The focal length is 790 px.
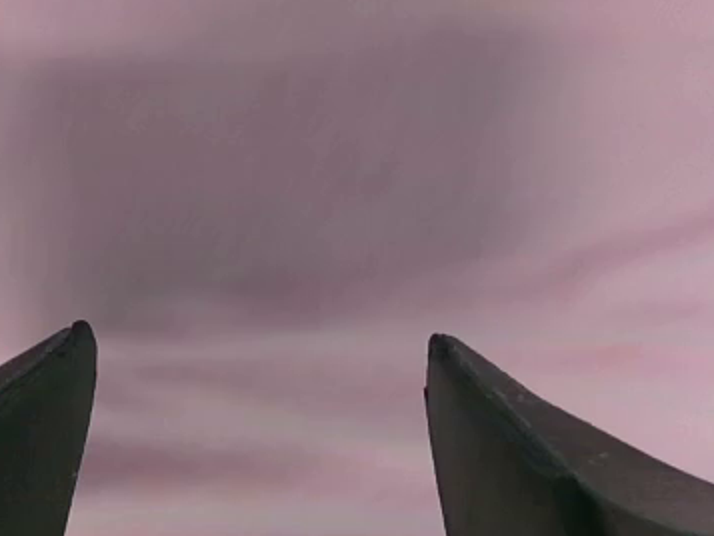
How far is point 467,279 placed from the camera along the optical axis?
182mm

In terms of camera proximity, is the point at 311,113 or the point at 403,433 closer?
the point at 311,113

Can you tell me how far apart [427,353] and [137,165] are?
0.084 m

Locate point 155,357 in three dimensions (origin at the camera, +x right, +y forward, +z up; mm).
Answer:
(-44, 168, -19)

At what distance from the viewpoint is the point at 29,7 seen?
4.89 inches

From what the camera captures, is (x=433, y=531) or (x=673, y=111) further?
(x=433, y=531)

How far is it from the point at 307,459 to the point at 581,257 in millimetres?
83

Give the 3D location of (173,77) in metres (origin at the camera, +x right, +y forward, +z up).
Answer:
(-0.033, 0.137, 0.034)

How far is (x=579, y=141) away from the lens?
0.170 m

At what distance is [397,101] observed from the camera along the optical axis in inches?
6.02

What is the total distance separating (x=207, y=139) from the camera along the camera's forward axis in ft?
0.477

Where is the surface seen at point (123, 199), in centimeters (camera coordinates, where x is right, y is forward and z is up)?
(-4.5, 14.6, 1.3)

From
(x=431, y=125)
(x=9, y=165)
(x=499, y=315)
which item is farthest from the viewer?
(x=499, y=315)

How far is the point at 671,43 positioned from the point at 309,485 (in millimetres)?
133

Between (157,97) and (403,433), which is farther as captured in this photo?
(403,433)

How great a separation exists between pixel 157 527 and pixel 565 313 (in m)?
0.115

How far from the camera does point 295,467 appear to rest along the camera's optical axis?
19.8cm

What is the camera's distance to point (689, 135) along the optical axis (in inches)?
6.97

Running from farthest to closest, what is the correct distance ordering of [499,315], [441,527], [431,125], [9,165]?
[441,527], [499,315], [431,125], [9,165]

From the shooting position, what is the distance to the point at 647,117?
17.2cm

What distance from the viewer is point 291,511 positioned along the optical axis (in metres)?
0.206

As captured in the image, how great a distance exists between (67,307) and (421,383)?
0.087 m

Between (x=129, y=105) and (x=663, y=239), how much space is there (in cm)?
12.8
